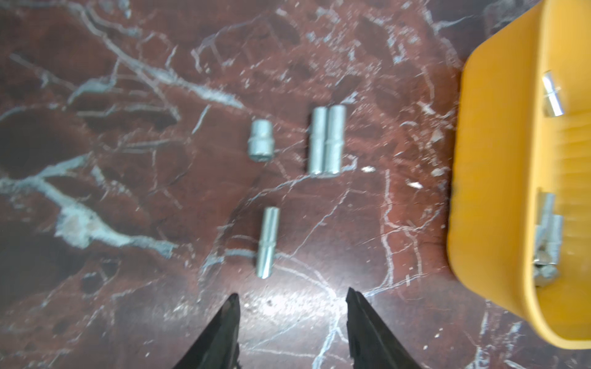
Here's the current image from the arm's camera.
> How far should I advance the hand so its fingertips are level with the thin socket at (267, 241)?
4.9 cm
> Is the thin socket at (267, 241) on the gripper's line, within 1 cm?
no
